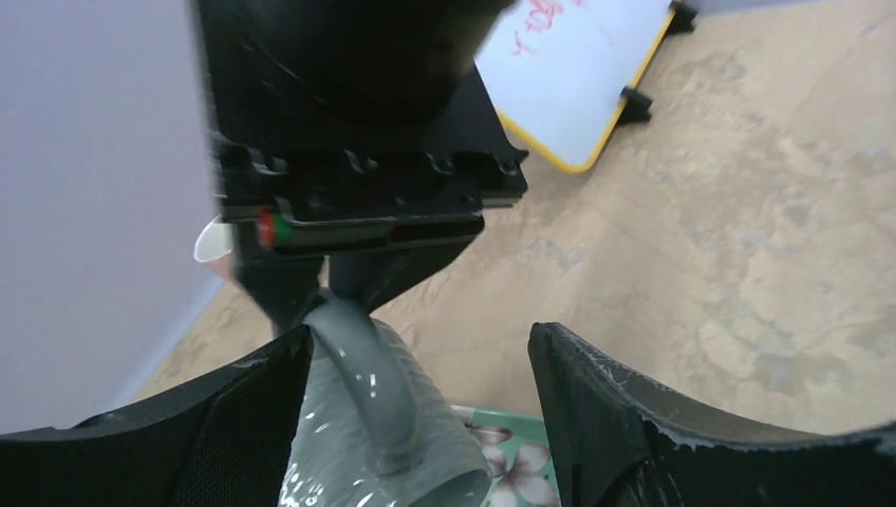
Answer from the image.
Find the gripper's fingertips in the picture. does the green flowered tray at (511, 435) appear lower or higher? Lower.
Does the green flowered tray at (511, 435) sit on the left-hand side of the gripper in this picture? No.
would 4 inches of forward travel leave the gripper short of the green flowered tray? No.
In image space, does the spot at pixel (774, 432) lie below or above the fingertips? Below.
